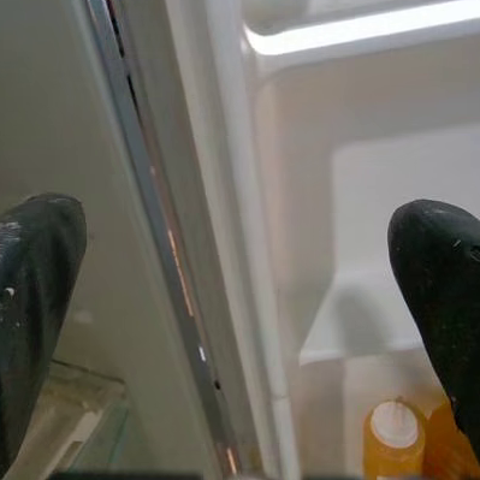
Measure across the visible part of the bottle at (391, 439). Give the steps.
True size ≈ 4.9 cm
Edges: (363, 439), (425, 439)
Size in pixels = 425 - 363 = 62 px
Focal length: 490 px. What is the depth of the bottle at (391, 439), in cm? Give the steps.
Distance from the camera = focal length × true size / size in pixels = 490 × 4.9 / 62 = 38.7 cm
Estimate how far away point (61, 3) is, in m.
0.267
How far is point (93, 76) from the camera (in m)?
0.285
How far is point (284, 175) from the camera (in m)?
0.301
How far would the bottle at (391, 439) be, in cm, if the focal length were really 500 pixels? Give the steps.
Distance from the camera = focal length × true size / size in pixels = 500 × 4.9 / 62 = 39.5 cm
